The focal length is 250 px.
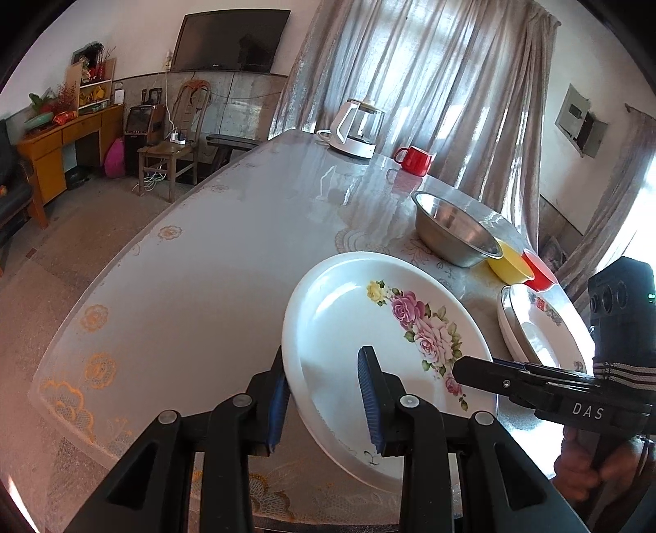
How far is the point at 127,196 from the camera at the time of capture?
1482mm

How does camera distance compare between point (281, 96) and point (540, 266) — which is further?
point (281, 96)

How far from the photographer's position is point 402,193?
52.3 centimetres

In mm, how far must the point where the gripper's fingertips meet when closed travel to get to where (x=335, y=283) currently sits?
44

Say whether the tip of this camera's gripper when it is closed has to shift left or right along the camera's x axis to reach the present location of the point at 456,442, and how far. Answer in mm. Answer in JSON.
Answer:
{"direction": "right", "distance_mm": 42}

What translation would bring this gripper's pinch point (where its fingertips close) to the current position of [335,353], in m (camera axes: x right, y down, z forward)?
(0.005, 0.002, 0.006)

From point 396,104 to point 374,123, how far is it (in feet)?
4.096

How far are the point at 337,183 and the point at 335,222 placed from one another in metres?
0.156

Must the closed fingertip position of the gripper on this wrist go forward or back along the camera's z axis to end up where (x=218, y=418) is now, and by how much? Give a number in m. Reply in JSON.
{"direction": "back", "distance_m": 0.065}

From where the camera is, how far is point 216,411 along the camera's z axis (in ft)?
0.225

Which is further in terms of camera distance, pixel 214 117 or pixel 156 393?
pixel 214 117

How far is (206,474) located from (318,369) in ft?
0.279

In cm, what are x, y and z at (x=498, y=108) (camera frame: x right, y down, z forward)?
(129.0, -133.8, 119.5)

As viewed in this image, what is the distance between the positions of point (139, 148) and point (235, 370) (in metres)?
2.488

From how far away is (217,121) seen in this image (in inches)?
64.97

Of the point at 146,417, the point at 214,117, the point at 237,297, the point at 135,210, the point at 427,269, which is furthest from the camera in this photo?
the point at 214,117

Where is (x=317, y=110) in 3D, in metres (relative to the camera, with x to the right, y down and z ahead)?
(-0.065, -1.334, 1.567)

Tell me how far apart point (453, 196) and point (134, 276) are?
2.770 feet

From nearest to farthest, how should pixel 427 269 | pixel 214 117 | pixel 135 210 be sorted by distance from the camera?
pixel 427 269
pixel 135 210
pixel 214 117

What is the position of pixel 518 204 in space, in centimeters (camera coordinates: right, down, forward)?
(157.1, -67.4, 154.7)

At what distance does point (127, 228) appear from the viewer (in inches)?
49.03

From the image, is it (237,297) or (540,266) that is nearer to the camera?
(237,297)

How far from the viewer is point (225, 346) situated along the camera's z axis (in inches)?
6.15

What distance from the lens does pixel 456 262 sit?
334 mm

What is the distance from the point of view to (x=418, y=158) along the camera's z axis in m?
0.696

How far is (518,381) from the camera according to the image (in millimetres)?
104

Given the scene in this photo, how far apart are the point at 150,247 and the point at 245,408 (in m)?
0.202
